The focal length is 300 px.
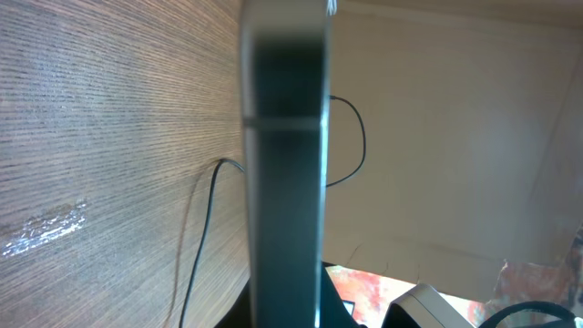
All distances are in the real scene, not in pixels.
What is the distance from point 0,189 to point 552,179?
40.50 inches

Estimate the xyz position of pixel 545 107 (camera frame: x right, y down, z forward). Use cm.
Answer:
(63.9, -14.5, 73.8)

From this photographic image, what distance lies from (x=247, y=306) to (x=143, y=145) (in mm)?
169

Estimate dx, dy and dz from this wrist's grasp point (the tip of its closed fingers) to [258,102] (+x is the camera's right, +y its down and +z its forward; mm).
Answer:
(-5, -44, -47)

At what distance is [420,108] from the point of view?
78.1 cm

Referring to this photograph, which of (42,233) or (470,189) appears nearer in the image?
(42,233)

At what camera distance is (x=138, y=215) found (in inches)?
8.25

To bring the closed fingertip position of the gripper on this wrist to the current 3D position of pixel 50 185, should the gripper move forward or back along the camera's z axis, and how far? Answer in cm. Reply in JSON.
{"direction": "forward", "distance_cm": 4.5}

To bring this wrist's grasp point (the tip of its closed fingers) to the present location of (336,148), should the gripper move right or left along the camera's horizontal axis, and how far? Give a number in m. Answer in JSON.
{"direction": "right", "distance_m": 0.126}

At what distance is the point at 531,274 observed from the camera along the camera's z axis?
211.8cm

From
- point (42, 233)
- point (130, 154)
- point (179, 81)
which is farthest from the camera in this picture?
point (179, 81)

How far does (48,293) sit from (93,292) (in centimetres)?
3.3

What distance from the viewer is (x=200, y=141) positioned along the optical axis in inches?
10.86

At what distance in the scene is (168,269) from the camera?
27.0 centimetres

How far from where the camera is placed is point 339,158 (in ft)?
2.77

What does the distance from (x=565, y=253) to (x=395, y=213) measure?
46.1 cm

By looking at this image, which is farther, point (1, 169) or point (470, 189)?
point (470, 189)

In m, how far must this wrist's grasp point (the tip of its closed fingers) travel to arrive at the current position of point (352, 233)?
0.81

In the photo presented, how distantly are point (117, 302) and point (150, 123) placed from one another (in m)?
0.13

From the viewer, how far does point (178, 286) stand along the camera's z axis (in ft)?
0.97

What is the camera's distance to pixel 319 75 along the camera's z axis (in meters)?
0.05

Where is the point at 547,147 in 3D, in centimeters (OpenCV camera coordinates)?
(65.6, -4.6, 75.2)

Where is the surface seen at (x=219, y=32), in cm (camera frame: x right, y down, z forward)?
(-6.5, -12.0, 26.5)

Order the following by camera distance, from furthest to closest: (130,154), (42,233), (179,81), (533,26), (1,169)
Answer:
(533,26), (179,81), (130,154), (42,233), (1,169)

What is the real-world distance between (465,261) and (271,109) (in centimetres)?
96.8

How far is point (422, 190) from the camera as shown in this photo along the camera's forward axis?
32.08 inches

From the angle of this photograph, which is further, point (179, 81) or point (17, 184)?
point (179, 81)
